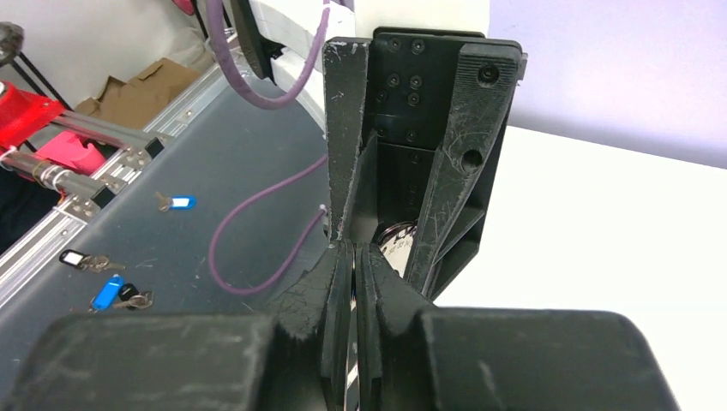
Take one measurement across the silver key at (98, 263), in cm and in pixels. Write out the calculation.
True size ≈ 5.9 cm
Endpoints: (81, 263), (120, 263)
Size in the image = 120 − 81 = 39 px
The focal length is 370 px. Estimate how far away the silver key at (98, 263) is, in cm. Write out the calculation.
Distance from the camera = focal length × true size / size in the image = 370 × 5.9 / 39 = 56.0 cm
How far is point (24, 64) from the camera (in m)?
1.654
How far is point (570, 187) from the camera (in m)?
0.535
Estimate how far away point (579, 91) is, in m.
0.550
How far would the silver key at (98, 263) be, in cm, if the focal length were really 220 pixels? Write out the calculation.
Distance from the camera = focal length × true size / size in the image = 220 × 5.9 / 39 = 33.3 cm
